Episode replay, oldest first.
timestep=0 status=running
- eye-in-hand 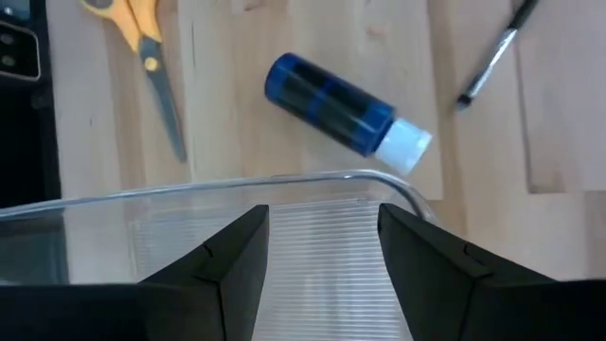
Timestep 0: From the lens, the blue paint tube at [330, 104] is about 174 millimeters away.
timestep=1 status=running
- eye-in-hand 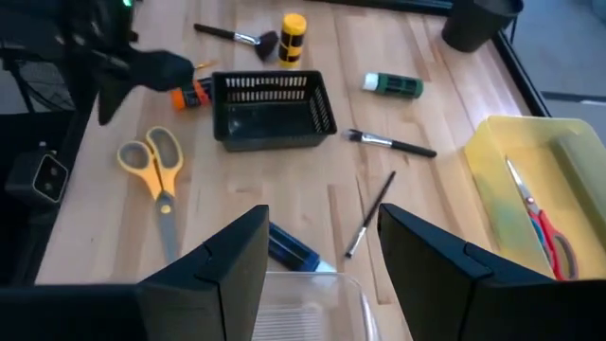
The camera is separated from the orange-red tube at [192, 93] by 422 millimeters.
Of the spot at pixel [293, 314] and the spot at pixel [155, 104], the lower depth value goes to the spot at pixel [293, 314].
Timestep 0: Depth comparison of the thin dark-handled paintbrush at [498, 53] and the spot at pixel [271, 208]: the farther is the spot at pixel [271, 208].
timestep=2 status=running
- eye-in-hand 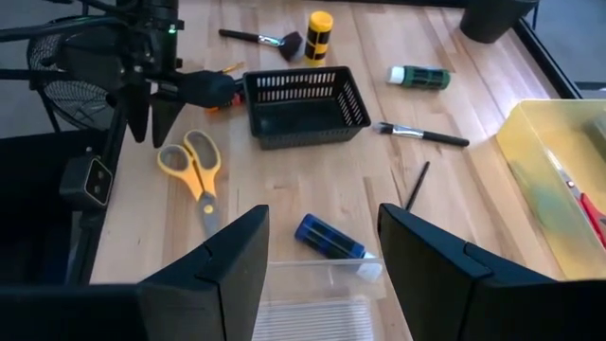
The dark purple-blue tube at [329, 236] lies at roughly 342 millimeters from the camera.
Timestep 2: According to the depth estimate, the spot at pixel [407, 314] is 92 millimeters from the camera.
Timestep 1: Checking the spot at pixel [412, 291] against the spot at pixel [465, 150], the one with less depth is the spot at pixel [412, 291].
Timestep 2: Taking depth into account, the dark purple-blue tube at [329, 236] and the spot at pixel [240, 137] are 188 millimeters apart.
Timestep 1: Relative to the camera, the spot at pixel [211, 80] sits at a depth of 431 millimeters.
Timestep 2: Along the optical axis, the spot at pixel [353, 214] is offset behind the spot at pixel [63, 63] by 88 millimeters.
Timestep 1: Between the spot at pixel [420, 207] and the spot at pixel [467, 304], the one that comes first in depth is the spot at pixel [467, 304].
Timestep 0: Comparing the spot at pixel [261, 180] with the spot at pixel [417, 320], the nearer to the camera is the spot at pixel [417, 320].
